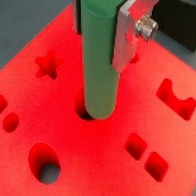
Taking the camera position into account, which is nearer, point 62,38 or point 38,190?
point 38,190

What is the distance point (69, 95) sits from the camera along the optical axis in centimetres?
23.0

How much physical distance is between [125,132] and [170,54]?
0.104 m

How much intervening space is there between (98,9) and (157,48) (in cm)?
16.4

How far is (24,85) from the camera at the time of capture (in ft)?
0.766

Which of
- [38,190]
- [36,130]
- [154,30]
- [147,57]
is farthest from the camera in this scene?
[147,57]

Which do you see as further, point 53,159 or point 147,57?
point 147,57

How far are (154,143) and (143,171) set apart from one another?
1.03 inches

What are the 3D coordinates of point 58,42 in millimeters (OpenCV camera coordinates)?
(-53, -56, 262)

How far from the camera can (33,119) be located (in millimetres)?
216

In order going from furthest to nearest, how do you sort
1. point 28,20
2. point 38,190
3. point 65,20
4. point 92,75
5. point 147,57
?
point 28,20 → point 65,20 → point 147,57 → point 38,190 → point 92,75

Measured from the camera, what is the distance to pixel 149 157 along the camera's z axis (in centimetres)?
21.3

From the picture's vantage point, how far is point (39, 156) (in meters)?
0.224

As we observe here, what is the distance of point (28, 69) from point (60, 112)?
0.207 feet

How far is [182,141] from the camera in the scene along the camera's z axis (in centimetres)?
21.2

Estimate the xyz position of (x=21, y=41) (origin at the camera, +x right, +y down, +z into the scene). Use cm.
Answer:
(-13.0, -7.3, 32.9)

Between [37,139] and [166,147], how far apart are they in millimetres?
134

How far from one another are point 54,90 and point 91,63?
0.098 metres

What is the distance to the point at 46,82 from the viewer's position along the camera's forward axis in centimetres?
23.6

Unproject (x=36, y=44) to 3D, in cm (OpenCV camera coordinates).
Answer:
(-8.3, -5.3, 25.9)

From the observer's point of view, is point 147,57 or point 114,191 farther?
point 147,57

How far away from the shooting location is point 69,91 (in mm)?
232

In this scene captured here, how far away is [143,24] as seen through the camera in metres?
0.110
